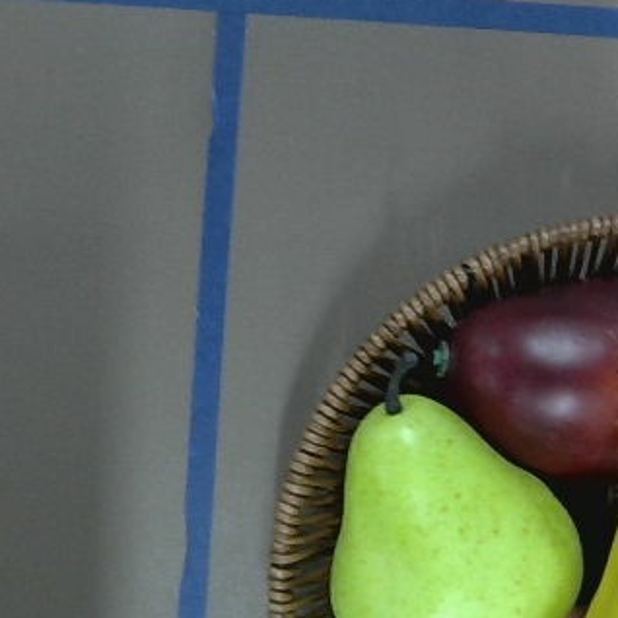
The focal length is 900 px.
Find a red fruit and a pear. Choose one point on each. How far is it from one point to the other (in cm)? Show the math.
Red fruit: at (545, 368), depth ~ 25.5 cm
Pear: at (457, 549), depth ~ 24.4 cm
Gap across the image ~ 5.6 cm
Depth gap = 25.5 - 24.4 = 1.1 cm
Distance = sqrt(gap across the image**2 + depth gap**2) = sqrt(5.6**2 + 1.1**2) = 5.7 cm
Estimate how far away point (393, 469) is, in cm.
24.8
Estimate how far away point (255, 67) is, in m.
0.30
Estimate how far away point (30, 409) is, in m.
0.31
